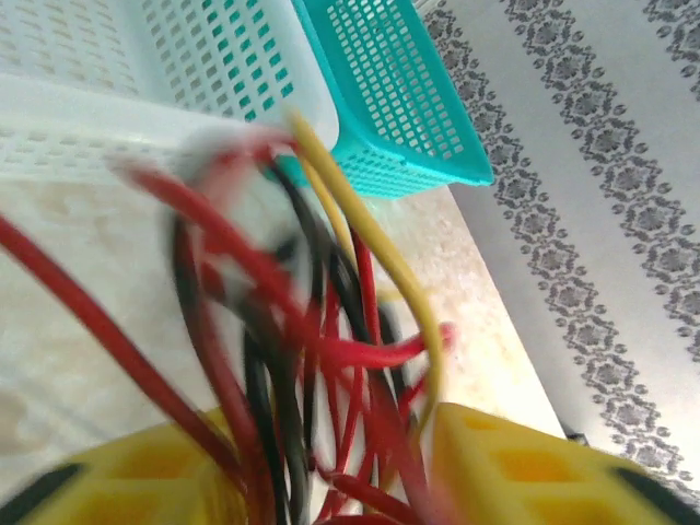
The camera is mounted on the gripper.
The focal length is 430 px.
Along the gripper's own axes, the white basket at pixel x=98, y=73 is offset from the fingertips by 14.7 cm to the left, 6.4 cm up and 20.6 cm forward.
